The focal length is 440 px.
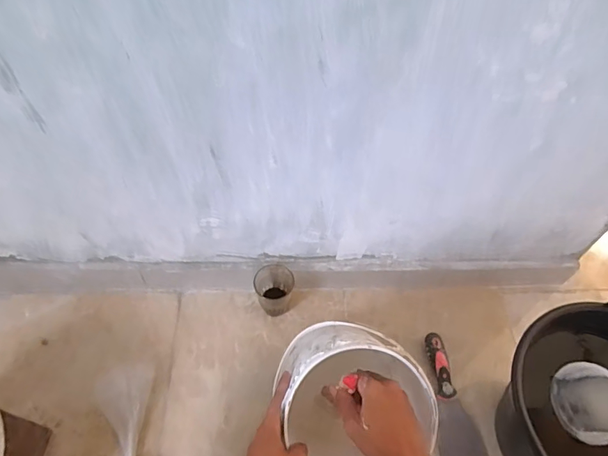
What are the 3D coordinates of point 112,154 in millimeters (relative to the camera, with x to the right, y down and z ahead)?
(-237, -91, 549)

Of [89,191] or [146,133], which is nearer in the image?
[146,133]

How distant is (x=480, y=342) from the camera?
2.521 ft

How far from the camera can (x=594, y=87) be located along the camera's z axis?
1.579ft

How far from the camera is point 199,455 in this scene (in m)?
0.653

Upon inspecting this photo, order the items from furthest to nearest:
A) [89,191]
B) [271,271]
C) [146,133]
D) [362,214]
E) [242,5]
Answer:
[271,271]
[362,214]
[89,191]
[146,133]
[242,5]

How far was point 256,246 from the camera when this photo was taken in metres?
0.713

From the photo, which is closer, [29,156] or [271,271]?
[29,156]

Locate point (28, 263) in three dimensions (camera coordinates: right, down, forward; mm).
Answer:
(-461, 59, 745)

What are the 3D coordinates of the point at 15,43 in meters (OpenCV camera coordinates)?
(-0.273, -0.175, 0.421)

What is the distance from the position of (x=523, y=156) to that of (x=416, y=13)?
262mm

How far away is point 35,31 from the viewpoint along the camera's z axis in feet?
1.363

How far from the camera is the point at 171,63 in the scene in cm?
44.7

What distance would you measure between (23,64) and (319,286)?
1.797ft

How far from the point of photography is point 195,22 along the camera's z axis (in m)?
0.412

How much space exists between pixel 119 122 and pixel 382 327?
0.535 metres

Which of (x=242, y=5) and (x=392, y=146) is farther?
(x=392, y=146)

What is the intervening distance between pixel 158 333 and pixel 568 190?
26.87 inches

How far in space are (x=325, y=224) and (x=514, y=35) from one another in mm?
353

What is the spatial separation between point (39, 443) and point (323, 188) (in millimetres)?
536

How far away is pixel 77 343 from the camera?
0.747 m

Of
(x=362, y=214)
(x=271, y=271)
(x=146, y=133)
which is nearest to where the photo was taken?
(x=146, y=133)

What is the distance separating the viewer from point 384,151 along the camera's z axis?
554 millimetres
